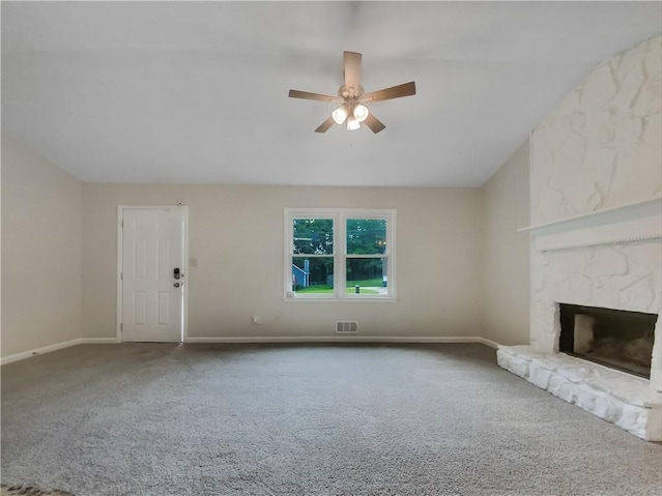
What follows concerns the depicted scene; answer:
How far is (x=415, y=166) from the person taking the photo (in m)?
4.96

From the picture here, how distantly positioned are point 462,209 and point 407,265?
3.99ft

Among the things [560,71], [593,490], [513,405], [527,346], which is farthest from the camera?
[527,346]

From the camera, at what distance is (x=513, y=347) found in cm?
399

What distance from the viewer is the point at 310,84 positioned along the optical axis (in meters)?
3.45

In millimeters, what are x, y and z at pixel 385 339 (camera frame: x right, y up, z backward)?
(827, -1371, -5413)

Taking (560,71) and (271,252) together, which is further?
(271,252)

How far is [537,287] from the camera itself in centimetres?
410

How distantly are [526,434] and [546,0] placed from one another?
3002 millimetres

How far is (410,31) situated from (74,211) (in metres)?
5.07

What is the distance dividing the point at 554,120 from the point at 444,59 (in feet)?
5.10

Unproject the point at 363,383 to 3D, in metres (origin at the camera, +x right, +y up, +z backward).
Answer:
(0.31, -1.29, -3.42)

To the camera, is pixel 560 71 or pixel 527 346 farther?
pixel 527 346

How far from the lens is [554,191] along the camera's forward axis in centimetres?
383

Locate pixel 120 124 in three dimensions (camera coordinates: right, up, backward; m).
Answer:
(-2.38, 1.40, -4.09)

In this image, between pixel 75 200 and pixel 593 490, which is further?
pixel 75 200

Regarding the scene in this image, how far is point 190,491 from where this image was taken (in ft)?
5.75

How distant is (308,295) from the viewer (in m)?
5.46

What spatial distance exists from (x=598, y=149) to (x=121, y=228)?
5.97 m

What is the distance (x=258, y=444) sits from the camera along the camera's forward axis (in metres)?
2.21

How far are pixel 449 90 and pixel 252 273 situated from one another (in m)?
3.55

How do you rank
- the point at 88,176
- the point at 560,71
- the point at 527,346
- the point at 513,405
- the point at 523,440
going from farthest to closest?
the point at 88,176 → the point at 527,346 → the point at 560,71 → the point at 513,405 → the point at 523,440

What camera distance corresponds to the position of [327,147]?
4.55m
